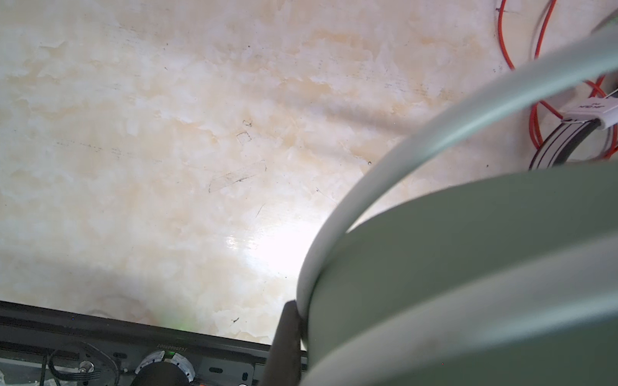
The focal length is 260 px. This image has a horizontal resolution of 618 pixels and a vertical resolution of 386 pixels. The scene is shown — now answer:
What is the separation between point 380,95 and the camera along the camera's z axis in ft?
0.91

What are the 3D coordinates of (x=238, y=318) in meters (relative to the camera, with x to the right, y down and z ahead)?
(-0.086, 0.140, 0.322)

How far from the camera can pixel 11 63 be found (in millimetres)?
246

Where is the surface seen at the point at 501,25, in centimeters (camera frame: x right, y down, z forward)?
(21.0, -17.2, 27.1)

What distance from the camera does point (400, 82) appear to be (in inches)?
10.87

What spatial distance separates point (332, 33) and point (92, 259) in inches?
13.99

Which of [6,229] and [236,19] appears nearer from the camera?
[236,19]

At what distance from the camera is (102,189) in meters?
0.28

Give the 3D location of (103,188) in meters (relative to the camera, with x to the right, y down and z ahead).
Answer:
(-0.226, -0.005, 0.279)

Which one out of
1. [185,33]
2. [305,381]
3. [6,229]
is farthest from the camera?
[6,229]

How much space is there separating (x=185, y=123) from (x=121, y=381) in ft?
0.94

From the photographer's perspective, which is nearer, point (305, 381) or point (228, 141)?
point (305, 381)

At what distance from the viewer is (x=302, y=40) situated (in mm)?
260

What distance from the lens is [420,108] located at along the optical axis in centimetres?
28.4

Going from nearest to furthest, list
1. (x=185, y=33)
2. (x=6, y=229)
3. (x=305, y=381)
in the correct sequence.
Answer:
(x=305, y=381) → (x=185, y=33) → (x=6, y=229)

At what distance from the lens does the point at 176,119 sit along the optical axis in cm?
26.8

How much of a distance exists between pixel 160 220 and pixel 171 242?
0.090 feet

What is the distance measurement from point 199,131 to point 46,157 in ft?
0.54

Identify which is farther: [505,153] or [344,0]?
[505,153]

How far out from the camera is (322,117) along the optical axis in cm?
27.9

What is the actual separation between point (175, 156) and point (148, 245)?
10.1 cm

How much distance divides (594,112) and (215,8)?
15.39 inches

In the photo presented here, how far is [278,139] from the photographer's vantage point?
0.920 feet
